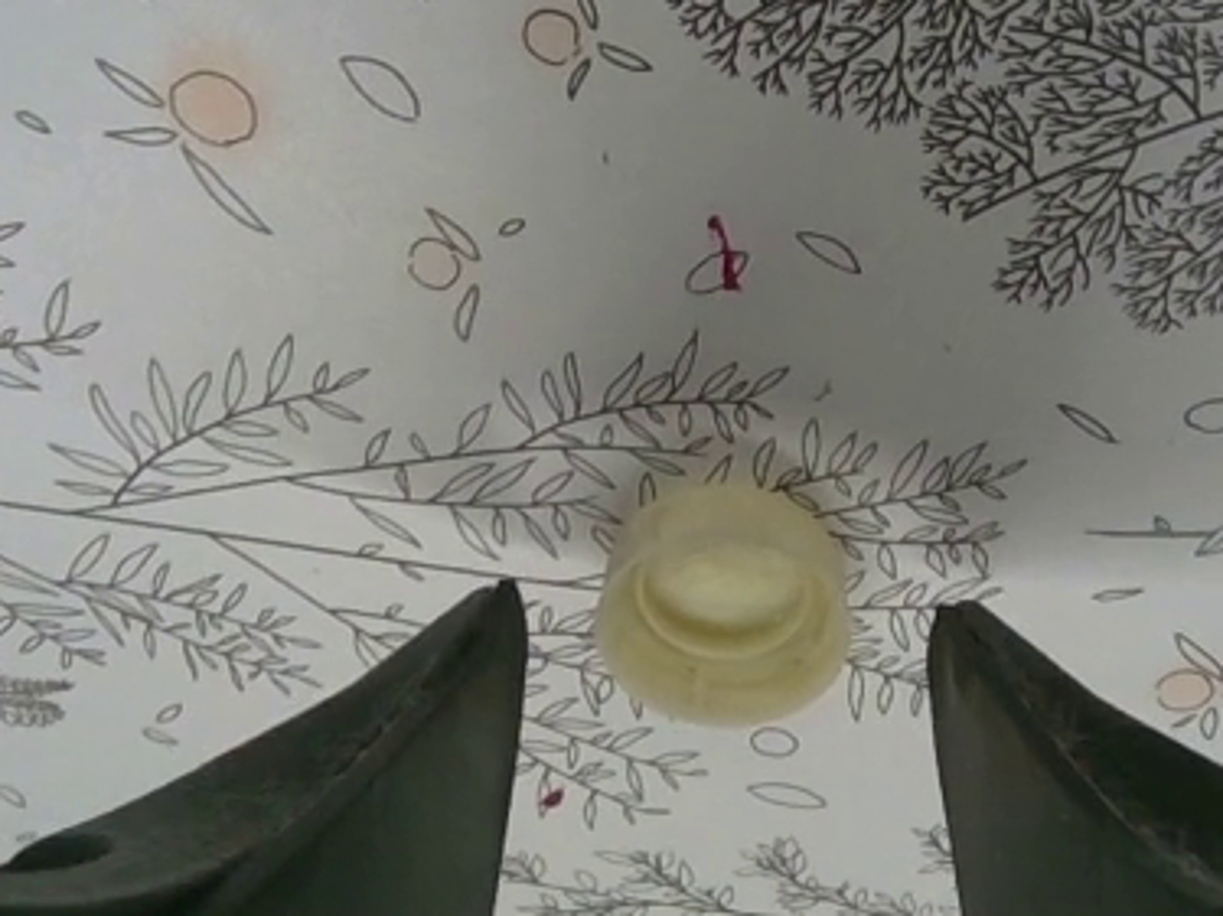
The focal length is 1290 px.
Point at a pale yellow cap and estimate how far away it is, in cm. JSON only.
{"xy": [722, 617], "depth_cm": 15.7}
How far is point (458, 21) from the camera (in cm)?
12.3
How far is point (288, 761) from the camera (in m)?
0.093
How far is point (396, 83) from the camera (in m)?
0.127
